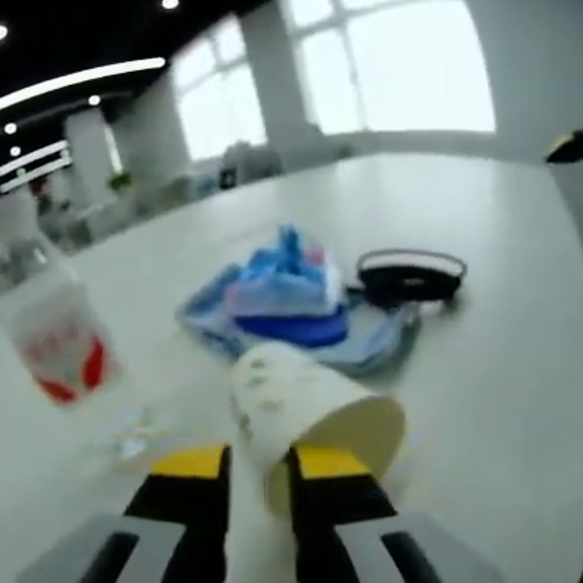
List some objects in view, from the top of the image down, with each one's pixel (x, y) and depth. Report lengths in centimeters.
black round object: [389, 279], 31.0 cm
blue cloth: [376, 338], 21.9 cm
white paper cup: [282, 399], 12.2 cm

